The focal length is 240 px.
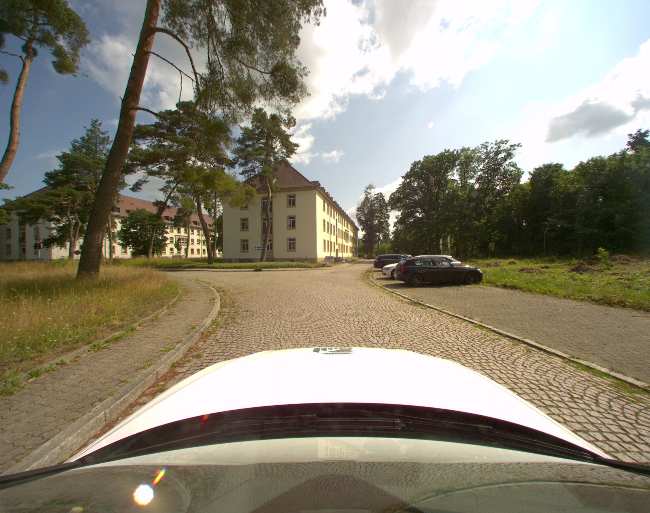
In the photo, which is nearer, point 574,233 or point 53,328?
point 53,328

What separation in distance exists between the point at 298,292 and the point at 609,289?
1062cm

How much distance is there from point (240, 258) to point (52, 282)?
33819 mm

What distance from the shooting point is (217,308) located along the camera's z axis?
6921 mm

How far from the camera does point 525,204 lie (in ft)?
175

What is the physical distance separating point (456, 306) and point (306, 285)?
6969 millimetres

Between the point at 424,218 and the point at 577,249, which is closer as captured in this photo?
the point at 577,249

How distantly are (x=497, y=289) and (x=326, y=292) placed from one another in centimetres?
717

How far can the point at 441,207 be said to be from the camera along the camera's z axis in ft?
181

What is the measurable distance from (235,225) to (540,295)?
133ft

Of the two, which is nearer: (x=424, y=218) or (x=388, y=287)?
(x=388, y=287)

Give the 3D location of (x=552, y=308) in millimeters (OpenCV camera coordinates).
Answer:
(6242, 1469, 6812)

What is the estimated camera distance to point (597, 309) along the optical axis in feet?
21.3

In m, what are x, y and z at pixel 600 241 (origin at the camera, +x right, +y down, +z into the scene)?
(41.54, -2.03, 37.31)

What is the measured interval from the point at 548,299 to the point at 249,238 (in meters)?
38.8

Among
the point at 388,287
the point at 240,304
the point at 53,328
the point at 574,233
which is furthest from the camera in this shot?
the point at 574,233

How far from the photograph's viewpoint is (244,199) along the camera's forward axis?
11915mm

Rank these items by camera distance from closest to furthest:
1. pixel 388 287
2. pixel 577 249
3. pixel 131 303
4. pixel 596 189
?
1. pixel 131 303
2. pixel 388 287
3. pixel 596 189
4. pixel 577 249

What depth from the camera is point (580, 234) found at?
40.3 m

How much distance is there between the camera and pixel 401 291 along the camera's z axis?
34.5 feet

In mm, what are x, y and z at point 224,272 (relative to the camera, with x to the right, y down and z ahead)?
(-9375, 1570, 21777)

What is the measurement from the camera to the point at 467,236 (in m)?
49.6

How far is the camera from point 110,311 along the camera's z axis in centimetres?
520
